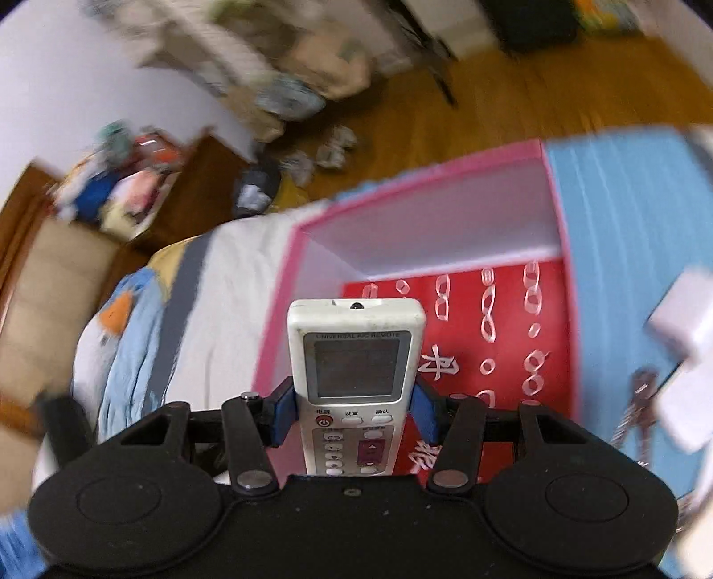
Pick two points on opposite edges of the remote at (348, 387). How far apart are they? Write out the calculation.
True size ≈ 4.3 cm
Edges: (294, 388), (412, 386)
Size in pixels = √((412 - 294)² + (388 - 386)²) = 118 px
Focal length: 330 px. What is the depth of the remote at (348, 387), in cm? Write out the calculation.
Depth = focal length × true size / size in pixels = 330 × 4.3 / 118 = 12.0 cm
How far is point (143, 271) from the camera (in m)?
0.798
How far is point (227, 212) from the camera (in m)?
1.069
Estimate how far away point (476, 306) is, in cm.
24.5
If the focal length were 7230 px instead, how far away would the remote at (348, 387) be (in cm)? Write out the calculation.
Depth = focal length × true size / size in pixels = 7230 × 4.3 / 118 = 263.5 cm
